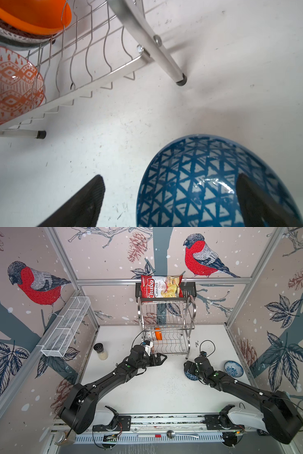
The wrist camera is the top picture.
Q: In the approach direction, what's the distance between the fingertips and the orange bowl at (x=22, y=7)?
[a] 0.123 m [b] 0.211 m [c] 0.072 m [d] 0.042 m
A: b
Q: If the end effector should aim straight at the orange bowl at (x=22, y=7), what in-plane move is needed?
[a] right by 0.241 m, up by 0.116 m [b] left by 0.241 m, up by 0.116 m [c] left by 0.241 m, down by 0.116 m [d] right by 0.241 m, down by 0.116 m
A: b
